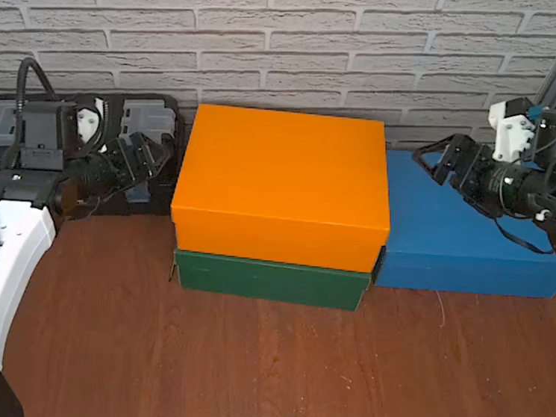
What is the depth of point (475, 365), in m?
0.932
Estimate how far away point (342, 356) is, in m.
0.937
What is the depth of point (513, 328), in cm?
97.4
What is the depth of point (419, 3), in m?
0.988
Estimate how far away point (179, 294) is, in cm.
100.6
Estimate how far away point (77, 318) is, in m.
0.981
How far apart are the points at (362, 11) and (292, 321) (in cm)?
58.6
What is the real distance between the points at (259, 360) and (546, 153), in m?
0.551
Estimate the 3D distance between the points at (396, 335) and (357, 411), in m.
0.158
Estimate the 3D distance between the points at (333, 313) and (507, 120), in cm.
45.0
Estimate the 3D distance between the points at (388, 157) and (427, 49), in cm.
31.0
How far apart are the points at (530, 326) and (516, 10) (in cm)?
57.7
